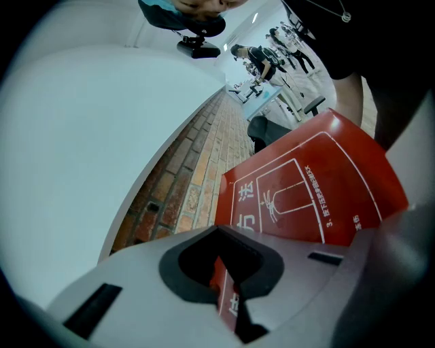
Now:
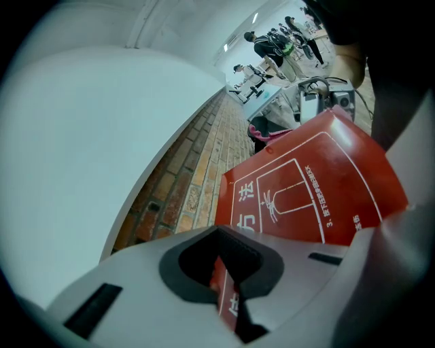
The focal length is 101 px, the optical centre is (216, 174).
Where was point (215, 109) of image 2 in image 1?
[214, 109]
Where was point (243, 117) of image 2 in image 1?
[243, 116]
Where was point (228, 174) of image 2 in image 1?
[227, 174]
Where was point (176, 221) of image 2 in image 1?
[175, 222]
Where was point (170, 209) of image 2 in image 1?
[169, 209]
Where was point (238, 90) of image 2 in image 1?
[237, 90]
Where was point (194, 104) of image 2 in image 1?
[194, 103]
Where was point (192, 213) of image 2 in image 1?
[192, 213]
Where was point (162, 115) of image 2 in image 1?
[162, 114]
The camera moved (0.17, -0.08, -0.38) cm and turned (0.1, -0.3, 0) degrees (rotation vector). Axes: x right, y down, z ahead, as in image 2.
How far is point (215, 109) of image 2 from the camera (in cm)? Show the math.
Match in image 1: (214, 109)
Lens distortion: too large to triangulate
Depth ≈ 102.1 cm
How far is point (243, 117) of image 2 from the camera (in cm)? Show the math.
Match in image 1: (243, 116)
Lens distortion: too large to triangulate
Depth ≈ 168.0 cm
